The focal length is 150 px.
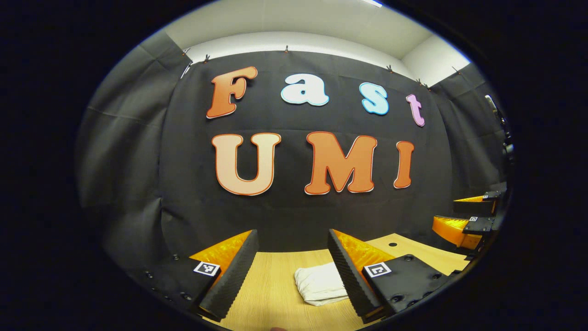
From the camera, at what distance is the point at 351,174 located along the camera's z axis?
0.449 m

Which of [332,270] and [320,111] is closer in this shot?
[332,270]

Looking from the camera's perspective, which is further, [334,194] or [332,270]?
[334,194]

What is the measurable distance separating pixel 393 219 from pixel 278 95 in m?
0.717

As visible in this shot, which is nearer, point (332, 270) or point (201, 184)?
point (332, 270)

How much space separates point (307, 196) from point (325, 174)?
9.6cm

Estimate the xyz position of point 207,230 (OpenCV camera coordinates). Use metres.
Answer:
(-0.352, 0.293, 0.481)

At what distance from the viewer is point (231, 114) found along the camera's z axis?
0.424 m

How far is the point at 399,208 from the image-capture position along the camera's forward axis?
19.65 inches

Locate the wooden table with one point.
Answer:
(270, 293)

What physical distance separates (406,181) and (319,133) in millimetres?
443

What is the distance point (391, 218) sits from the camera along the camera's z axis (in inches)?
19.53

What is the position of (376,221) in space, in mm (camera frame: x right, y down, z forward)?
(332, 244, 483)

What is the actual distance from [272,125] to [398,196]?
586 mm

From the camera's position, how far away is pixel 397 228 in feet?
1.655

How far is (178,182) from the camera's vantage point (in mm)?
454

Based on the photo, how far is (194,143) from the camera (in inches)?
18.14

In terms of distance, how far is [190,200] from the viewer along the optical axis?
0.463 metres
